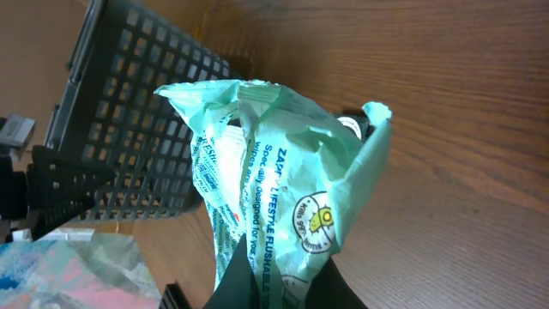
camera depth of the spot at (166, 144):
498 mm
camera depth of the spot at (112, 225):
857 mm
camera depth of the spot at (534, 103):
233 mm
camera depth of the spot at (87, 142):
409 mm
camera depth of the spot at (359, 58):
375 mm
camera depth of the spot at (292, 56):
481 mm
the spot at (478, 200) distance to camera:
246 mm
